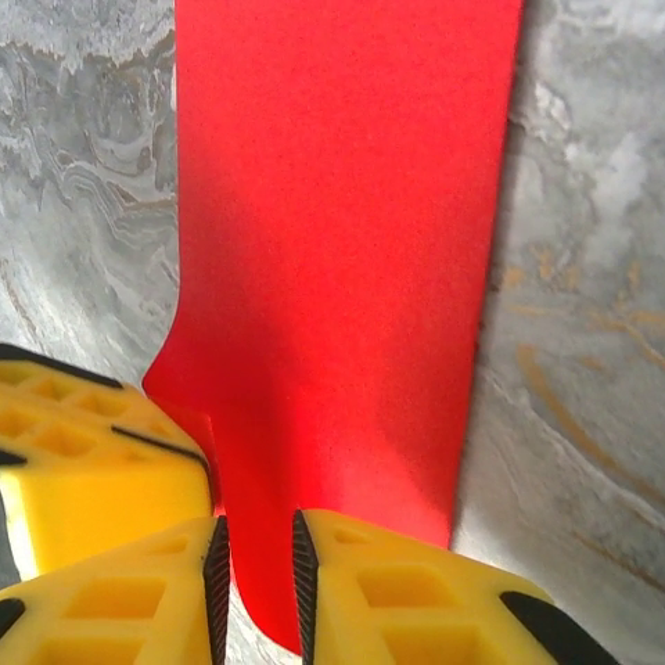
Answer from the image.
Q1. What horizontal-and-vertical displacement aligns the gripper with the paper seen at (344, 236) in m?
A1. Right 0.02 metres, up 0.04 metres.

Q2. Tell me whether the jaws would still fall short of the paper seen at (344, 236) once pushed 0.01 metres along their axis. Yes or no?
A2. Yes.

